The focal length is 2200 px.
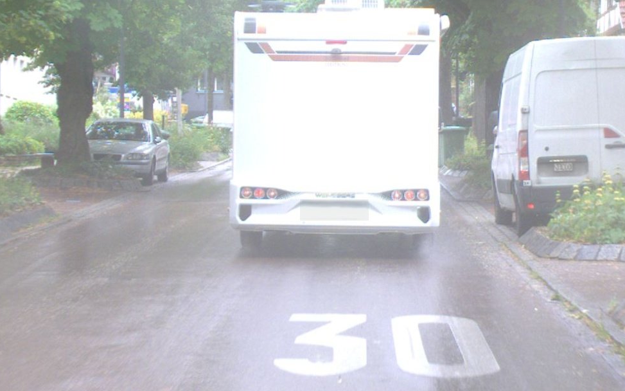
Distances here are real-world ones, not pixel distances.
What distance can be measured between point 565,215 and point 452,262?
5307 millimetres

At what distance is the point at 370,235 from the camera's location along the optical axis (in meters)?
23.0

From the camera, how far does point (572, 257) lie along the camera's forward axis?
23.1 metres

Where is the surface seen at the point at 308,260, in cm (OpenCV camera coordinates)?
(-5, 68, 2306)

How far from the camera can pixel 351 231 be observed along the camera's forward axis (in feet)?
75.6

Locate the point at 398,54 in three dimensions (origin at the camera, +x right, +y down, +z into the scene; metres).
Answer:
(0.90, -1.46, 22.94)

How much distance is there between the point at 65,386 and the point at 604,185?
605 inches

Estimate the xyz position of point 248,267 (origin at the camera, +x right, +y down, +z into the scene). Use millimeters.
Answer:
(-643, 719, 22121)

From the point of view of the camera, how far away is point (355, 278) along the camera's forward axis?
75.5 feet

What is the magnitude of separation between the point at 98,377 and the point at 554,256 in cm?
1108

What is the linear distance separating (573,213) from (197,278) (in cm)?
677

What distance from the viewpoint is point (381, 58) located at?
22947 mm

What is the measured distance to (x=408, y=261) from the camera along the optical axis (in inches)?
905

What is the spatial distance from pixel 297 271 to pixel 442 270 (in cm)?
189

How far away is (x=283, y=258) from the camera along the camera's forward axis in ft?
75.8

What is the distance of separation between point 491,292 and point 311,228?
14.2 feet

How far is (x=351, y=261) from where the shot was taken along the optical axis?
2301 cm

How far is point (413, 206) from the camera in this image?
2292 cm
